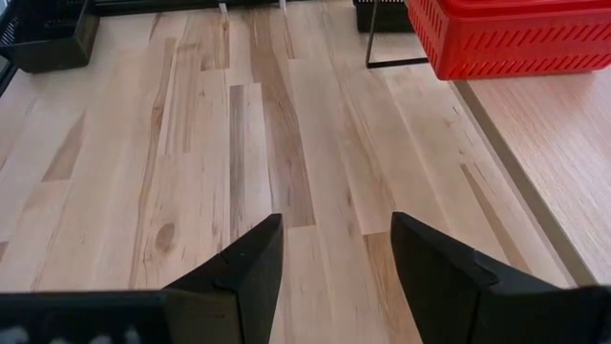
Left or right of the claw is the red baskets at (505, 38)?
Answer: It's right for the red baskets at (505, 38).
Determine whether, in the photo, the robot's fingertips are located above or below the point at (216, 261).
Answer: In the photo, the robot's fingertips are above the point at (216, 261).
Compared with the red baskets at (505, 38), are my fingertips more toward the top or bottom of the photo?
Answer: The fingertips are closer to the bottom edge than the red baskets at (505, 38).
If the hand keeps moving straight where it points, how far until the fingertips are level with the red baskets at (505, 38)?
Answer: 11.7 cm ahead.
